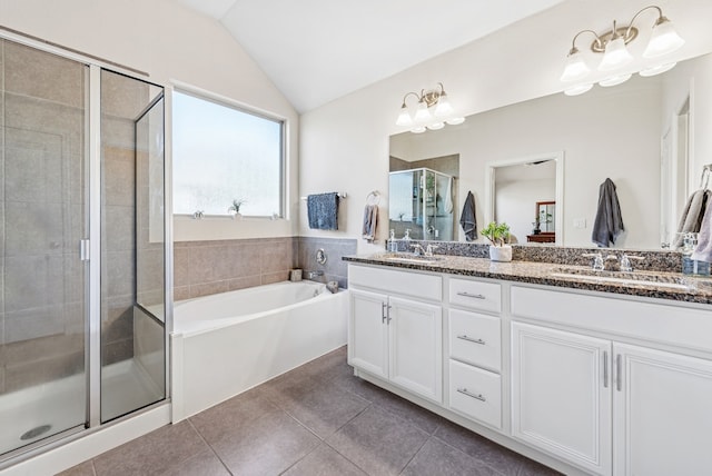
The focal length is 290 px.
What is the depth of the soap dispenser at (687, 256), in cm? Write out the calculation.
Endpoints: (689, 233), (687, 274)
True span ≈ 19.7 cm
Apparent span = √((689 − 687)² + (274 − 233)²) = 41 px
Distance from the camera = focal length × true span ÷ apparent span = 290 × 19.7 ÷ 41 = 139.3 cm
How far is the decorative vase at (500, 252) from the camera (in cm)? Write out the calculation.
Endpoints: (489, 252), (512, 252)
True span ≈ 15.3 cm
Apparent span = 512 − 489 = 23 px
Distance from the camera = focal length × true span ÷ apparent span = 290 × 15.3 ÷ 23 = 192.9 cm
